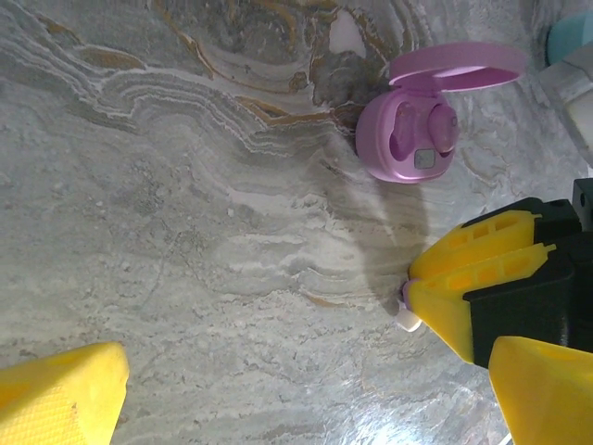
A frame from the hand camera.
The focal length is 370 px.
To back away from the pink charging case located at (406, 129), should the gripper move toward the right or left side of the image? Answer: left
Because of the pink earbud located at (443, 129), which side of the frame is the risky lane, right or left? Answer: right
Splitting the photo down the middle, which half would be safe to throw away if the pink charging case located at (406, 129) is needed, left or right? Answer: left
